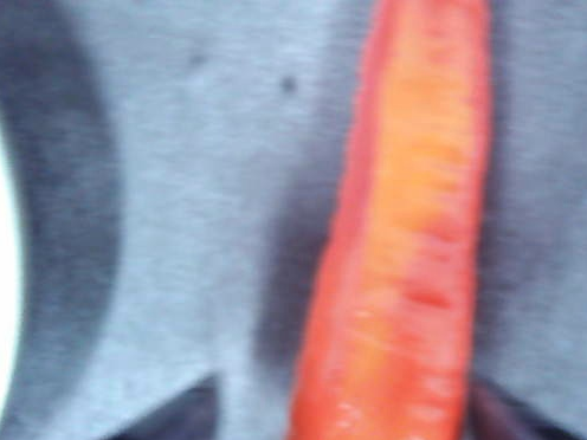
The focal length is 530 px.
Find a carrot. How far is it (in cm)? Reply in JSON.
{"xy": [385, 357], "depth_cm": 10.7}
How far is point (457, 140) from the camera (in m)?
0.109
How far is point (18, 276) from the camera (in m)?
0.124
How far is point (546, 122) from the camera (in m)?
0.129
